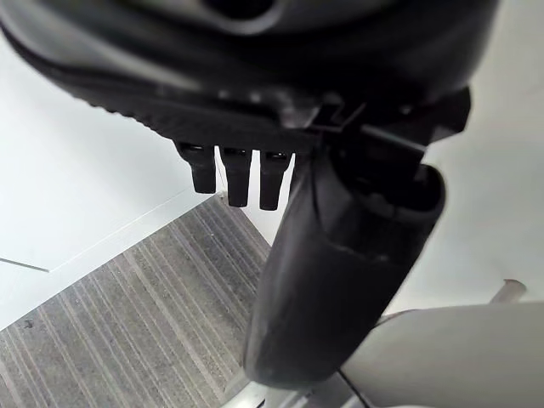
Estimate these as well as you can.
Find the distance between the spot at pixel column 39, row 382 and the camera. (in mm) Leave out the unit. 573
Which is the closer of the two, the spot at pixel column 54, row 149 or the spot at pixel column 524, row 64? spot at pixel column 524, row 64
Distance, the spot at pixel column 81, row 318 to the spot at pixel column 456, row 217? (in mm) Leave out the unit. 796
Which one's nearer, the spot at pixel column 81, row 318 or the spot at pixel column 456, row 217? spot at pixel column 456, row 217
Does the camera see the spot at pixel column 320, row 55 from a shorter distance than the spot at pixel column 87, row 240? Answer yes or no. Yes
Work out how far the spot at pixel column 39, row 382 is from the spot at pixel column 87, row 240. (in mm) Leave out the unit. 351
